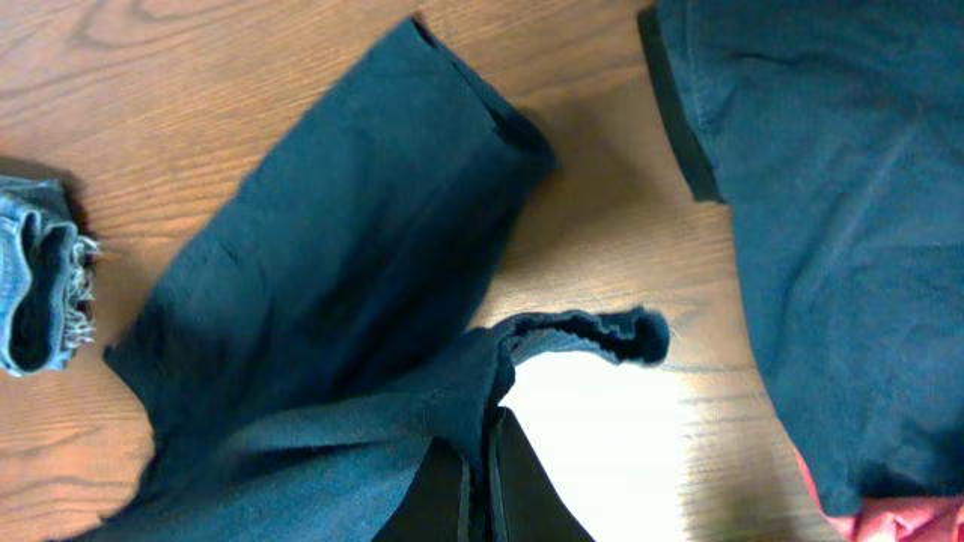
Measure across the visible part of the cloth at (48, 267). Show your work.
Actual size ≈ 20.9 cm
Edge pixels: (48, 179), (48, 368)
Apparent size = 368 - 179 = 189 px
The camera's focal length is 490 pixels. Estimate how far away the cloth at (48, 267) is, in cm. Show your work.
Depth = focal length × actual size / apparent size = 490 × 20.9 / 189 = 54.2 cm
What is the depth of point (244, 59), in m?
0.48
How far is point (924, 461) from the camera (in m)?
0.31
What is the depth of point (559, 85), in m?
0.39
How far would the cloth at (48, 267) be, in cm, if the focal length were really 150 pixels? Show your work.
Depth = focal length × actual size / apparent size = 150 × 20.9 / 189 = 16.6 cm
